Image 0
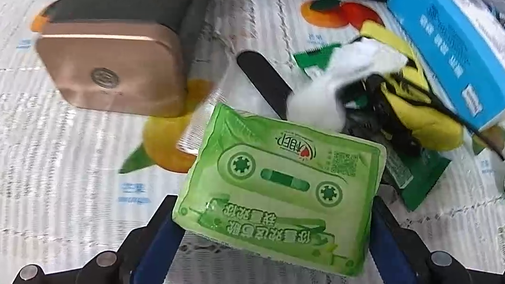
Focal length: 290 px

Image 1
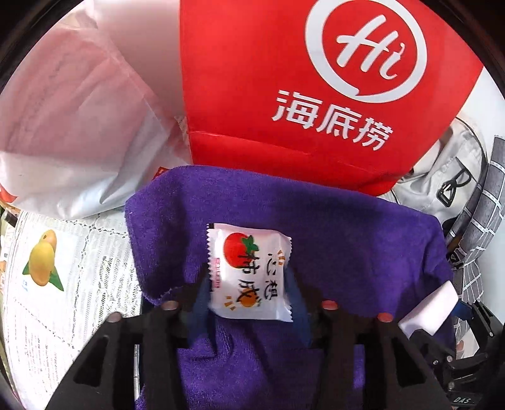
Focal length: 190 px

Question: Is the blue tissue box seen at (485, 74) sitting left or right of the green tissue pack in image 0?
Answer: right

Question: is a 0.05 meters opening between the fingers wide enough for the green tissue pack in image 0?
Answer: No

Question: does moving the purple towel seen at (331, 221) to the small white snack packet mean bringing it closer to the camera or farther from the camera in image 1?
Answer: closer

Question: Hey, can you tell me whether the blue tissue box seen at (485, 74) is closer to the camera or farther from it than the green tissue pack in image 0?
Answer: farther

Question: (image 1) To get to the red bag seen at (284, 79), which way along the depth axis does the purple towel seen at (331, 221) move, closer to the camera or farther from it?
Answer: closer

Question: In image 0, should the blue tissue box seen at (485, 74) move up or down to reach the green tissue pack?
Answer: down

